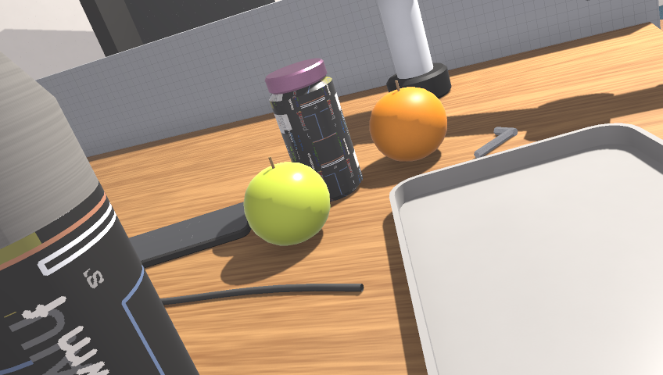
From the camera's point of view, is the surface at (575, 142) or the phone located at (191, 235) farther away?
The phone located at (191, 235).

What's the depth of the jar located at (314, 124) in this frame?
Approximately 47.6 cm.

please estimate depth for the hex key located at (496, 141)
Approximately 50.5 cm.

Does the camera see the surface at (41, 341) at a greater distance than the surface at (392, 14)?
No.

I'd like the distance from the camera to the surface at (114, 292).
Approximately 20.4 cm.

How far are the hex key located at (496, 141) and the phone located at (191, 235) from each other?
Approximately 30.4 cm.

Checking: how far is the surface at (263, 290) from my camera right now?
Approximately 39.3 cm.

